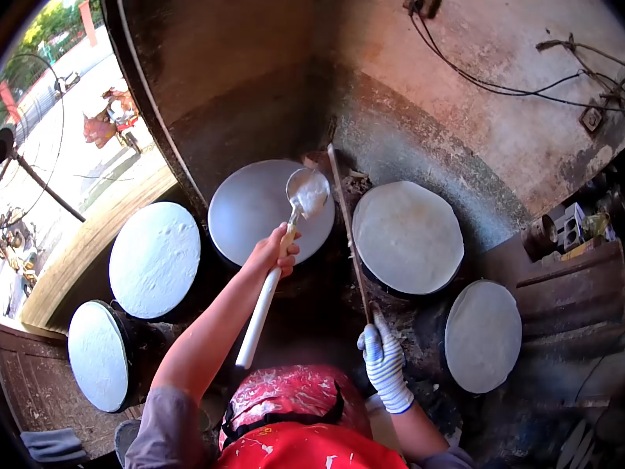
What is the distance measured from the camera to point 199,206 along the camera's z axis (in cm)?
123.5

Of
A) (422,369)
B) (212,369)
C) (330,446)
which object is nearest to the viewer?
(330,446)

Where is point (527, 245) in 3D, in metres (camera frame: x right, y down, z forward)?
(2.074, 0.087, 1.616)

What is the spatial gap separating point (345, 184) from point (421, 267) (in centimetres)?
63.3

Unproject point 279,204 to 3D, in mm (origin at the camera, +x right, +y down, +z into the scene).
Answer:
(-95, -85, 675)

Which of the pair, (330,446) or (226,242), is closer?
(330,446)

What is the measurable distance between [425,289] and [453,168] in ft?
1.488

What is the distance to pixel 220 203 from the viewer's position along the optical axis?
68.3 cm

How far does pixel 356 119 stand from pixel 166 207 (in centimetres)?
82.8

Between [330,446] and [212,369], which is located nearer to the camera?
[330,446]

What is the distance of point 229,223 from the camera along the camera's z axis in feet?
2.165

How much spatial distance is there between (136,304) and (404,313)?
3.454ft

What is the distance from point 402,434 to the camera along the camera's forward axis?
273 millimetres

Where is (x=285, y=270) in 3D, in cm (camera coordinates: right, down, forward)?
(-4.4, 5.9, 38.9)

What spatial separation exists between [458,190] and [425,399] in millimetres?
785

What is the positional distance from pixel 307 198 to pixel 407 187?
395mm

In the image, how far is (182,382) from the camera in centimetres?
24.3

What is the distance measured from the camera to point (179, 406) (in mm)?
206

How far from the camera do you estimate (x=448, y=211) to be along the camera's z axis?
2.321 feet

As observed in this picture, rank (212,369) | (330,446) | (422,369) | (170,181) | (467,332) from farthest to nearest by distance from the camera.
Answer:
(170,181) > (422,369) > (467,332) > (212,369) > (330,446)

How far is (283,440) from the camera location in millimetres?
216

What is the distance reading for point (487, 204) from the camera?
0.688 meters

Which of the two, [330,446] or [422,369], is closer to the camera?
[330,446]
